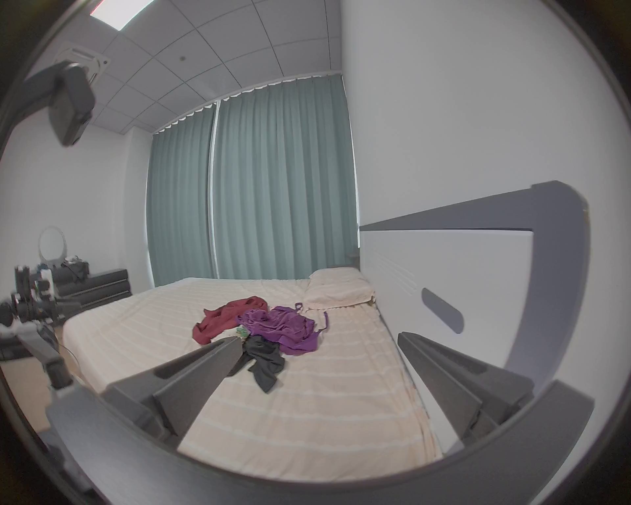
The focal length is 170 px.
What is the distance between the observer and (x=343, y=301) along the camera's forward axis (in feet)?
2.996

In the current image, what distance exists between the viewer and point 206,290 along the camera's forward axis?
4.267ft

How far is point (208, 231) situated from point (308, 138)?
170.3 cm

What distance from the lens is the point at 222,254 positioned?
2019 millimetres

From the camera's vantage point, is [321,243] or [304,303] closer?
[304,303]

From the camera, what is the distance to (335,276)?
123.7cm

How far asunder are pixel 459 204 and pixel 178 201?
2.951 m

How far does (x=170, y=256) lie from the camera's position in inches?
84.93

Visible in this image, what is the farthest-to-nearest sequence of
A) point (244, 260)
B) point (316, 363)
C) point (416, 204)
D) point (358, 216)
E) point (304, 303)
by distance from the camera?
point (244, 260)
point (358, 216)
point (304, 303)
point (316, 363)
point (416, 204)

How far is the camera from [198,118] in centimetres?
184.7

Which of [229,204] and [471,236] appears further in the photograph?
[229,204]

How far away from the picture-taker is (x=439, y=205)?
0.292m

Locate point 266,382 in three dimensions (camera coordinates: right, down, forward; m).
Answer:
(-0.138, 0.368, 0.402)

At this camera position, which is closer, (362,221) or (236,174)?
(362,221)

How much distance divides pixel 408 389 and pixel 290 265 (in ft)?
5.552

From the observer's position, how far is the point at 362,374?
433 millimetres

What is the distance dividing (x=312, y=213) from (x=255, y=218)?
67.4 cm

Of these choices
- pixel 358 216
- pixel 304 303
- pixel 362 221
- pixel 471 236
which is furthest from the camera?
pixel 358 216

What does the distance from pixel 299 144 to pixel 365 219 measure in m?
1.223

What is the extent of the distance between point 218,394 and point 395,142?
0.966 metres

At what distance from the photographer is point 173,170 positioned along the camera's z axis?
198.3 cm

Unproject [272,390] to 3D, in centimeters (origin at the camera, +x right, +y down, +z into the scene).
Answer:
(-11.8, 38.4, 38.8)

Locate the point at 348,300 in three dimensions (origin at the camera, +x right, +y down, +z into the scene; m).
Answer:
(0.187, 0.260, 0.912)
